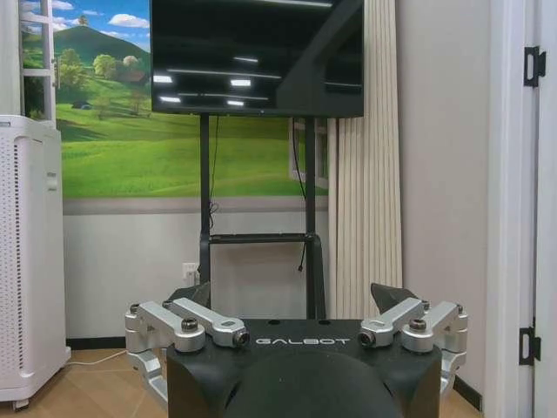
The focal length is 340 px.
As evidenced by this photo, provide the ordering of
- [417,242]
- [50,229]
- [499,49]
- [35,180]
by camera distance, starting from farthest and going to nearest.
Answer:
[417,242]
[50,229]
[35,180]
[499,49]

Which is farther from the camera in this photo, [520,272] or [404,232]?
[404,232]

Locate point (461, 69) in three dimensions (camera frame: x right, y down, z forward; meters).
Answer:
(0.724, -0.549, 1.296)

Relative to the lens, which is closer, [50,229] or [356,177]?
[50,229]

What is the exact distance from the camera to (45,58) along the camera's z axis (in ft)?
5.447

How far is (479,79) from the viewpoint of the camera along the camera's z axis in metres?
1.207

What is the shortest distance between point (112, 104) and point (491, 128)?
1661 mm

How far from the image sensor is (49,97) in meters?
1.671

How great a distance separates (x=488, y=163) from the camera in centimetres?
115.0

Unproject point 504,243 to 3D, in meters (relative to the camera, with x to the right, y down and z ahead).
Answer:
(0.757, 0.103, 1.105)

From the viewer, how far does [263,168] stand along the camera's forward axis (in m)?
1.791

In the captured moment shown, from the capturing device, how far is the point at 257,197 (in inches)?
70.68

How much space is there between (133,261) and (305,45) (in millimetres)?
1347

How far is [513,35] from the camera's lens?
1.093 meters

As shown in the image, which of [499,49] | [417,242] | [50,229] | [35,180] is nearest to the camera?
[499,49]

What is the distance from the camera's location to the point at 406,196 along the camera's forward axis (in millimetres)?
1722

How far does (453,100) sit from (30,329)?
1822 millimetres

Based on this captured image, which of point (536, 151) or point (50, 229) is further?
point (50, 229)

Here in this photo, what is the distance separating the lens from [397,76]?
1742 millimetres

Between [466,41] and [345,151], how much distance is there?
0.654 m

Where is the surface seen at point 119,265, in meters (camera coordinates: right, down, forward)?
(-0.789, 0.274, 1.745)

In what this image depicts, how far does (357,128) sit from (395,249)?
63.9cm

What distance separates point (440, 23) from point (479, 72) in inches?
14.05
